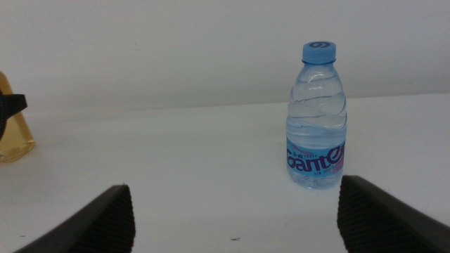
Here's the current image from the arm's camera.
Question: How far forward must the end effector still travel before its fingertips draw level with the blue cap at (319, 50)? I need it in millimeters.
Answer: approximately 214 mm

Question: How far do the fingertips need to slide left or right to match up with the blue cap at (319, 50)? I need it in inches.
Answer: right by 3.3 in

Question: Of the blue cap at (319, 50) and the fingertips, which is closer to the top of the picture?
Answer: the blue cap at (319, 50)

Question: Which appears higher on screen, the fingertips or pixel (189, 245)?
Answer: the fingertips

